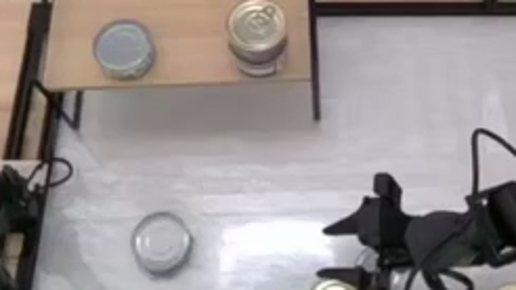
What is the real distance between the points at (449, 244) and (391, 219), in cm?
9.2
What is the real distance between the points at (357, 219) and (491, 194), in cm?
17.5
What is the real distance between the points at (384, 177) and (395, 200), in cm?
3.2
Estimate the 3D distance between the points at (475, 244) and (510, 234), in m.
0.052
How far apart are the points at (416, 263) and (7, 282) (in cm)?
44.2
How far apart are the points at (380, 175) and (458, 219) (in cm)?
17.0
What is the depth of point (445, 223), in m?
0.698
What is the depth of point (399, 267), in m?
0.798
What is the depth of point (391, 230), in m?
0.759
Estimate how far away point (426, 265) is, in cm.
78.2
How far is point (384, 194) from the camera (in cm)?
83.2
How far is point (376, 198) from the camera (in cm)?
84.3
